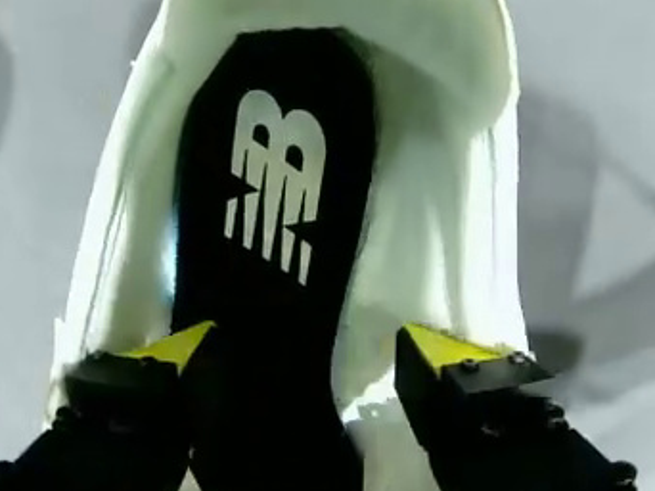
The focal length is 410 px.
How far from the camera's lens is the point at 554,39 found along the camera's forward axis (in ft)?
0.495

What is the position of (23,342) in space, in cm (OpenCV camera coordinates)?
(-15.9, 5.9, 16.8)

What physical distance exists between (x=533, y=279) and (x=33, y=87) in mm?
252

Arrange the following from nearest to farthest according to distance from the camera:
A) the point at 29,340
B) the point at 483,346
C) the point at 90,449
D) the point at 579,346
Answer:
the point at 90,449 → the point at 483,346 → the point at 29,340 → the point at 579,346

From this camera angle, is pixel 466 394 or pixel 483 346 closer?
pixel 466 394

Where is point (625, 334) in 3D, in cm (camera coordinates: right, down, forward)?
(18.5, 6.5, 20.1)

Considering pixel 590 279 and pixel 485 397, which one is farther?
pixel 590 279

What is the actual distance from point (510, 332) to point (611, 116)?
15.2 cm

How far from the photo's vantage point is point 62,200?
15.1 centimetres

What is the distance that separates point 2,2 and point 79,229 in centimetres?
12.1

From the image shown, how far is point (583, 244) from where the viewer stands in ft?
0.589

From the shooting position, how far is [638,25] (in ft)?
0.496

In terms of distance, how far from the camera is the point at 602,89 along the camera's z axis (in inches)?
6.27

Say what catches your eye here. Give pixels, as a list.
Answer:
- cream sneaker [464,41]
- black insole [274,185]

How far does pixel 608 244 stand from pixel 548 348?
64 millimetres

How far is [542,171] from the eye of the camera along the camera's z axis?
0.167 meters

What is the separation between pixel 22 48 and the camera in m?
0.130

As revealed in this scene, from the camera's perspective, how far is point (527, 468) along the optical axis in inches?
2.25
